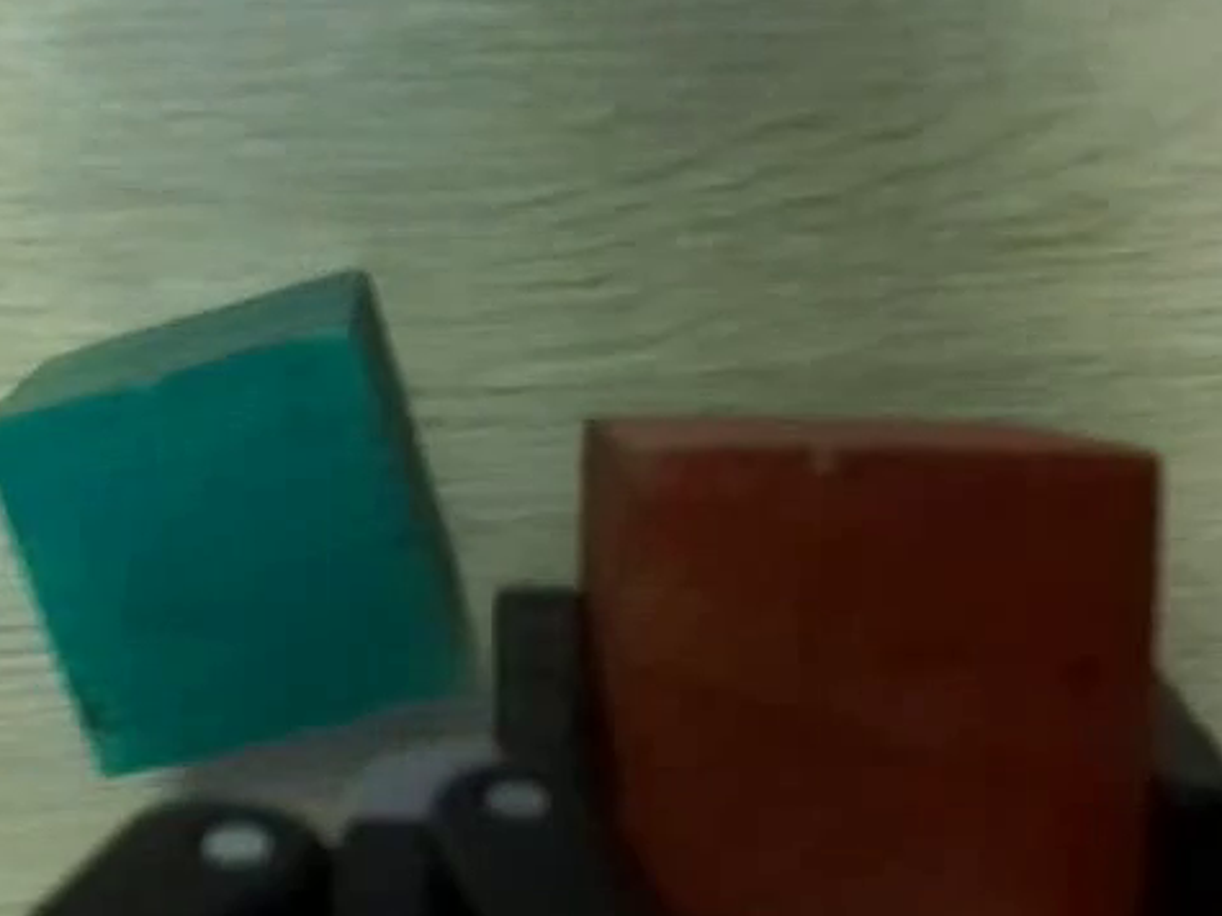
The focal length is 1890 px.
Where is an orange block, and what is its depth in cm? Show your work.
Location: (860, 582)
Endpoints: (598, 683), (1150, 701)
Size in pixels = √((1150 - 598)² + (701 - 683)²) = 552 px
Real size ≈ 4.0 cm
Depth = focal length · real size / size in pixels = 1890 · 4.0 / 552 = 13.7 cm
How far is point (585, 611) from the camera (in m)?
0.158
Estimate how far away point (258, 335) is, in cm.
24.0
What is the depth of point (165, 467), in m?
0.237
